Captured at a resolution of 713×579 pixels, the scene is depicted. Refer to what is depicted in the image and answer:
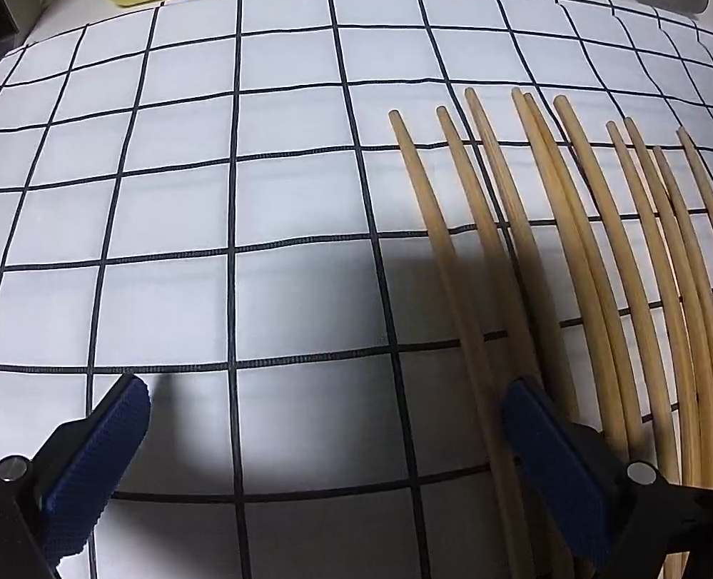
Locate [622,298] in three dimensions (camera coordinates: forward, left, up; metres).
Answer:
(0.138, -0.097, -0.005)

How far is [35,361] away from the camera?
11.6cm

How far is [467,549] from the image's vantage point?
103 mm

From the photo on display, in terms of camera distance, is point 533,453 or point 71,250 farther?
point 71,250

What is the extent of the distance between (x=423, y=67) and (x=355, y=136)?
0.056m

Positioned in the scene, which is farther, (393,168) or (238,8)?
(238,8)

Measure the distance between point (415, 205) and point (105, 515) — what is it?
0.142 m

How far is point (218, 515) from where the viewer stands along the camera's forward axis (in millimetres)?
105

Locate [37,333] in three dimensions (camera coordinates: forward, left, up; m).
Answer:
(0.120, 0.108, -0.017)

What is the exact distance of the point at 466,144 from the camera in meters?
0.163

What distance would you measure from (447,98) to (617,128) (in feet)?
0.293

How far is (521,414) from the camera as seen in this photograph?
102 mm

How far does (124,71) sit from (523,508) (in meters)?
0.240

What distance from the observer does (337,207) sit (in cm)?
14.8

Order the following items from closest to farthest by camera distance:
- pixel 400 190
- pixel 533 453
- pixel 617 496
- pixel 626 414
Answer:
1. pixel 617 496
2. pixel 533 453
3. pixel 626 414
4. pixel 400 190

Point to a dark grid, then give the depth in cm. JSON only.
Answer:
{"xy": [183, 207], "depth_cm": 14.5}

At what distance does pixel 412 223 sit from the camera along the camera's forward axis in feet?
0.480

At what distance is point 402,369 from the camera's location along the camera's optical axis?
0.412 feet
